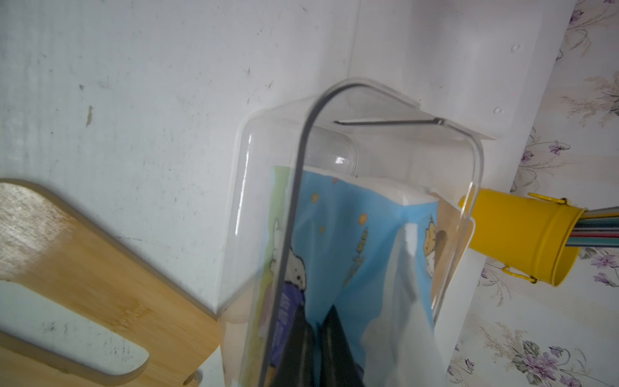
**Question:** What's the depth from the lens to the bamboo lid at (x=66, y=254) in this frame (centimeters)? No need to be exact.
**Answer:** Estimated at 13 cm.

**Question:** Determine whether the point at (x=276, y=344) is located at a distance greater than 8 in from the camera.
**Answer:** No

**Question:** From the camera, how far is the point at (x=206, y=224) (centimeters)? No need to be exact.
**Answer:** Its depth is about 16 cm.

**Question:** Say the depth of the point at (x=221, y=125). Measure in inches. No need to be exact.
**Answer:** Its depth is about 6 in.

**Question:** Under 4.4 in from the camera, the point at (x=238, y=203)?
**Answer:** No

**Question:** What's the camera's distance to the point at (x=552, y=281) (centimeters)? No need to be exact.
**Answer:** 26 cm, roughly.

